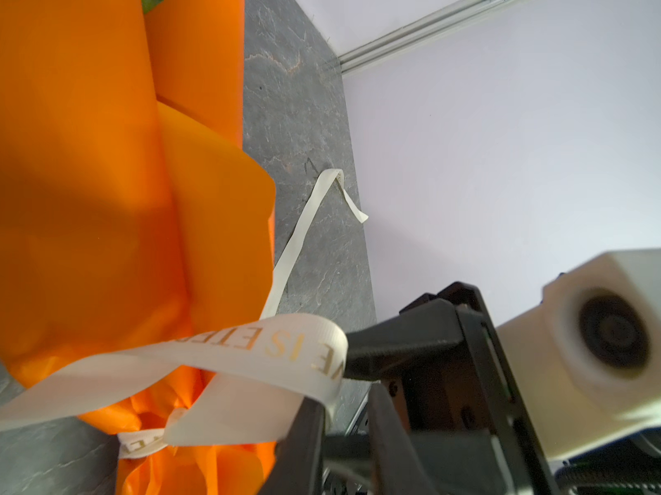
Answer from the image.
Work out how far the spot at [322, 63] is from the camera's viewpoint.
About 57.6 centimeters.
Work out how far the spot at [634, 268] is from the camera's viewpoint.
About 6.5 centimeters.
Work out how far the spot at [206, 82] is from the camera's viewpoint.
About 16.8 centimeters.
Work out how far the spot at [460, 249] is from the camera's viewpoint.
About 66.2 centimeters.
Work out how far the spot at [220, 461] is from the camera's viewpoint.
About 17.7 centimeters.
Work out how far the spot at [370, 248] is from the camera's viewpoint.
About 75.3 centimeters.
